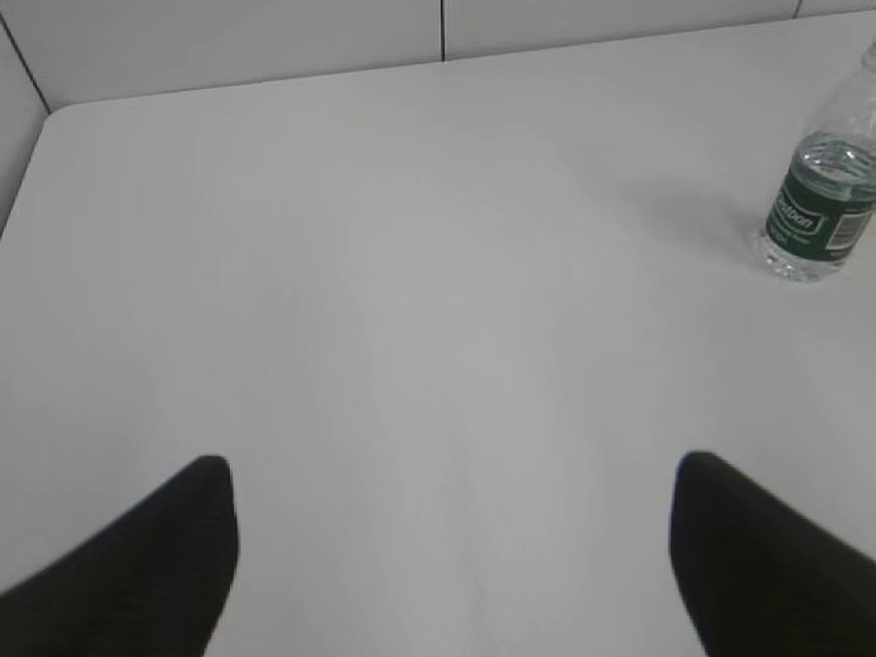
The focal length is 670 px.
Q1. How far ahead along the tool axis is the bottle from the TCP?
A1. 31.1 centimetres.

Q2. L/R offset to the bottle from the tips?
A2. Right by 22.8 centimetres.

